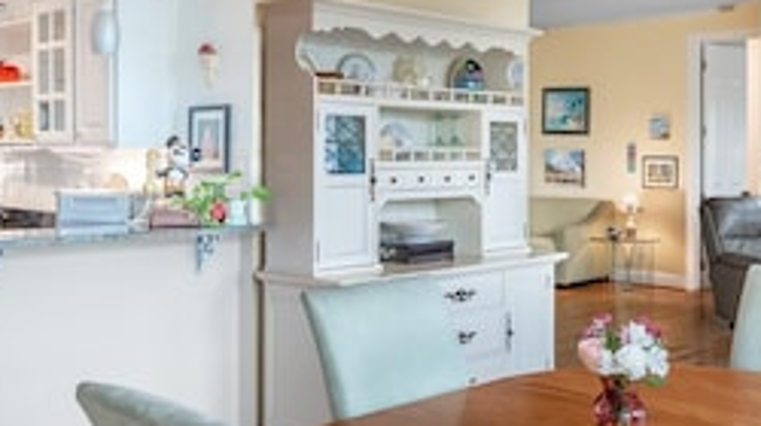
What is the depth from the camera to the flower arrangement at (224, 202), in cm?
402.3
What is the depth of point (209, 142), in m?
4.238
